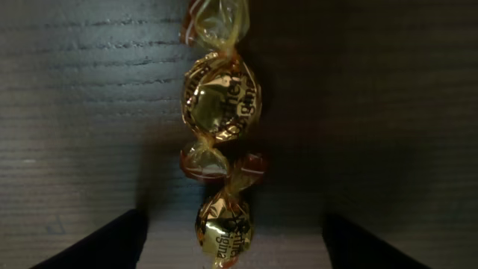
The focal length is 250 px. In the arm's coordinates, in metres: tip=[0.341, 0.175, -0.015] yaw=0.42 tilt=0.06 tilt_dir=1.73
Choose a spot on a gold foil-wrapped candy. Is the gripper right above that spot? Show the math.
Gold foil-wrapped candy: at (225, 229)
Where the gripper would land: (238, 211)
Error right in the image ~ -0.004 m
Error up in the image ~ 0.007 m (as if seen from straight overhead; perspective puts the point's pixel below the landing spot)
Image right, in the arm's axes = (cos(yaw), sin(yaw)) = (cos(0.42), sin(0.42)) = (0.913, 0.408)
Image up, in the arm's axes = (-sin(yaw), cos(yaw)) = (-0.408, 0.913)
Move = error right * image right + error up * image up = -0.004 * (0.913, 0.408) + 0.007 * (-0.408, 0.913) = (-0.007, 0.005) m
New position = tip + move = (0.341, 0.175) + (-0.007, 0.005) = (0.334, 0.180) m
Length of the move = sqrt((-0.007)**2 + 0.005**2) = 0.009 m
Lined up (within 0.02 m)? 0.009 < 0.02, so yes
